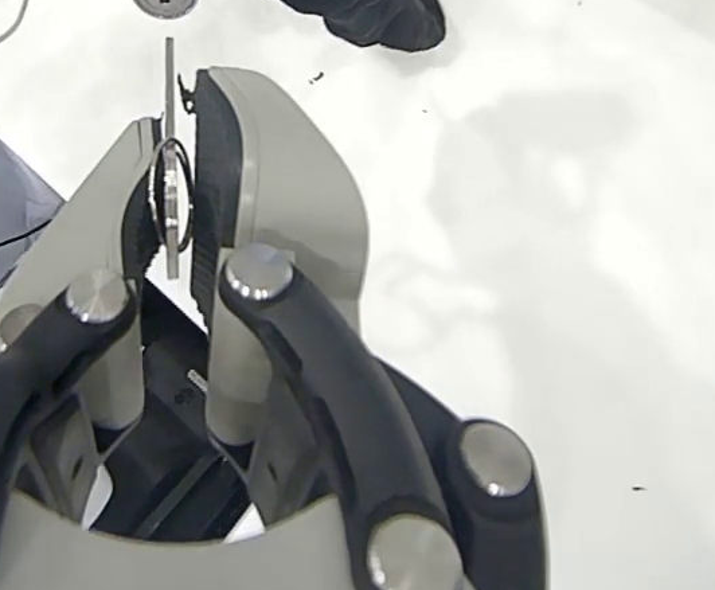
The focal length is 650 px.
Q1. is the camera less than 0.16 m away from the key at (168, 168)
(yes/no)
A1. yes

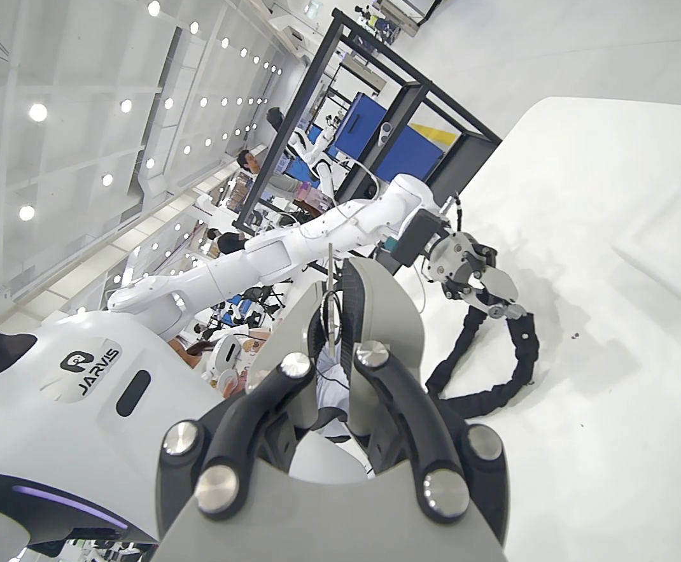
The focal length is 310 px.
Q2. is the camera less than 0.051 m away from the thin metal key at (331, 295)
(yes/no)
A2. no

